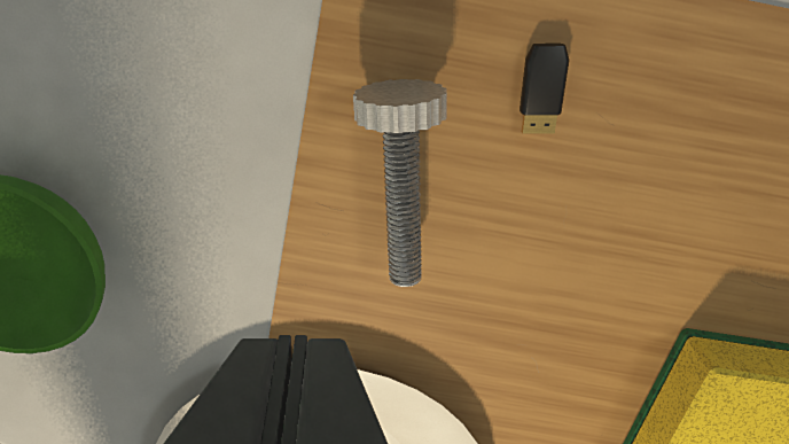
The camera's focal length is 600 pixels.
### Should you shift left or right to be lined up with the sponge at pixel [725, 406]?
Right, as far as I can tell.

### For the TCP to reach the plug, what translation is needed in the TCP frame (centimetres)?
9.3cm right, 1.0cm up and 16.0cm forward, gripper frame.

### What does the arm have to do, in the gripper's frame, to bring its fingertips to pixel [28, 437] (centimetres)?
Travel 18.9cm left, 21.8cm down and 18.4cm forward.

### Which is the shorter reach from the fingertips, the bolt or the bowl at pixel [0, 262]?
The bolt — that one's closer.

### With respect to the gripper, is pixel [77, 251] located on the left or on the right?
The answer is left.

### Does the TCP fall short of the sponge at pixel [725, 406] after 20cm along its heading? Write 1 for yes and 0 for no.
0

